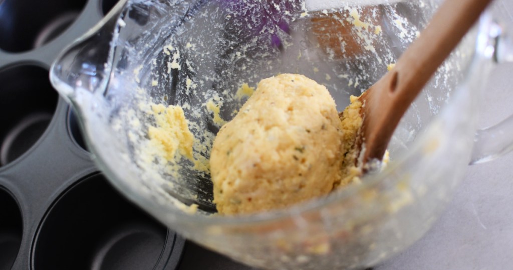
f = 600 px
Tell me how far into the scene the yellow dough seen at (278,148) sits, measured from the camera. Measure in cm. Answer: Around 31.8 centimeters
Give the 3D distance separating the yellow dough seen at (278,148) and the spot at pixel (155,111). Measure in cm. Answer: Around 9.0 centimeters
the depth at the spot at pixel (395,25), in cm? Answer: Around 37.6 centimeters
